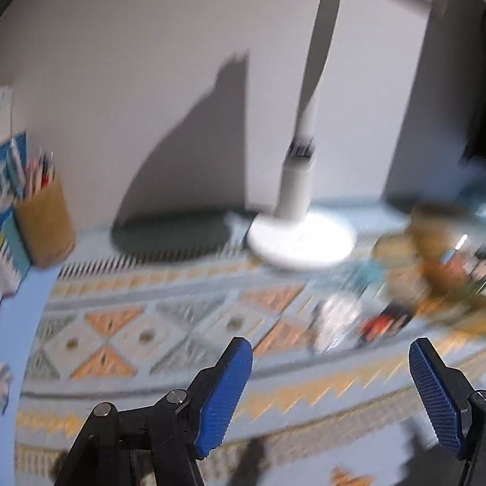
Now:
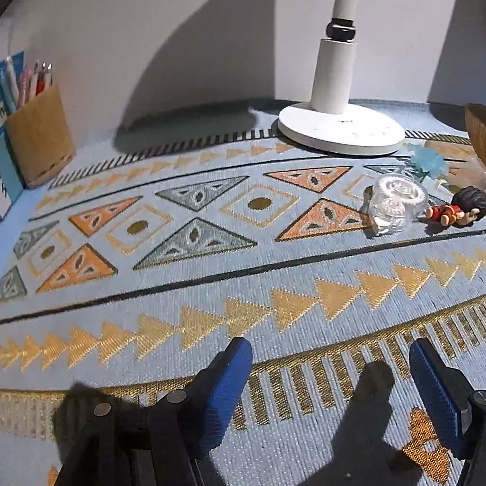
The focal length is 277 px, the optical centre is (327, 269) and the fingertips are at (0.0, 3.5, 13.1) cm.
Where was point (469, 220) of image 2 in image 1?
[397, 327]
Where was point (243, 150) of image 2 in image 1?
[220, 268]
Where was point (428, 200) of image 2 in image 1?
[362, 315]
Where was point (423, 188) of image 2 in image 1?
[360, 304]
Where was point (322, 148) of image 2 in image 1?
[282, 266]
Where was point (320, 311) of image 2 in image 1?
[276, 407]
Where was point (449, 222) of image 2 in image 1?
[378, 332]
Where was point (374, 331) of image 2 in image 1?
[311, 420]
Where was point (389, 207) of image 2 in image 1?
[330, 326]
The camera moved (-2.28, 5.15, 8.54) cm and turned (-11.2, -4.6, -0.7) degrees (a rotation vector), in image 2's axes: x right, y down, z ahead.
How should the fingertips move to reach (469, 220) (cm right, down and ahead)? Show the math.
Match in image 1: (397, 327)
Lens distortion: too large to triangulate
Estimated depth: about 21.0 cm
Right of the camera: about 12.0 cm
Down from the camera: about -4.1 cm
From the fingertips = (right, down, depth) - fingertips = (12.0, -4.1, 21.0) - (0.0, 3.5, 13.1) = (12.0, -7.6, 7.9) cm
Between the fingers? no
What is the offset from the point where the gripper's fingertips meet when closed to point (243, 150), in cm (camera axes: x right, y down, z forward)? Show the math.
Match in image 1: (220, 268)
Lens distortion: too large to triangulate
Estimated depth: about 25.8 cm
Right of the camera: about -8.8 cm
Down from the camera: about -12.3 cm
From the fingertips = (right, down, depth) - fingertips = (-8.8, -12.3, 25.8) - (0.0, 3.5, 13.1) = (-8.8, -15.8, 12.7) cm
Between the fingers? no
